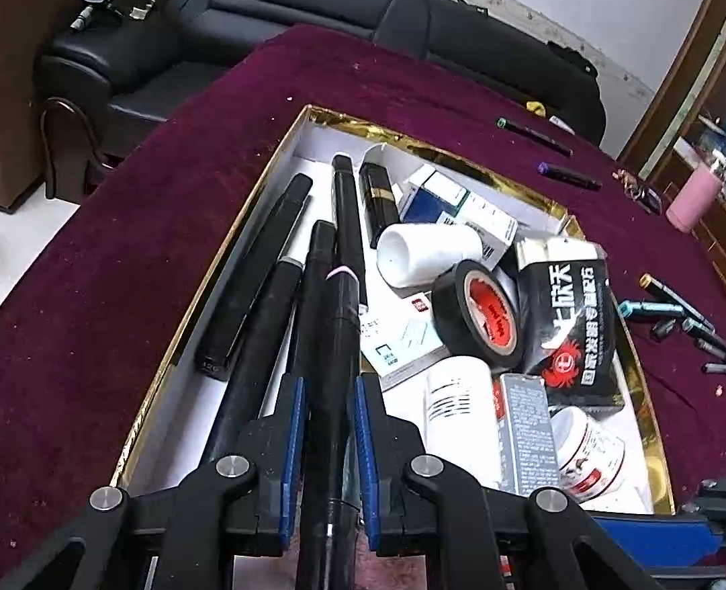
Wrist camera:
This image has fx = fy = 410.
Q: I'm trying to figure out how much farther back the surface at (59, 46) is than the surface at (510, 408). Any idea? Roughly is fine.
A: 57 centimetres.
Q: Tell me the distance from the camera to the surface at (129, 332). Roughly is fine.
A: 15 centimetres.
Q: Report the depth value at the surface at (184, 510). Roughly is fine.
A: 7 centimetres.
Q: What's the distance from my viewpoint to the surface at (246, 564)? Roughly is fine.
A: 11 centimetres.
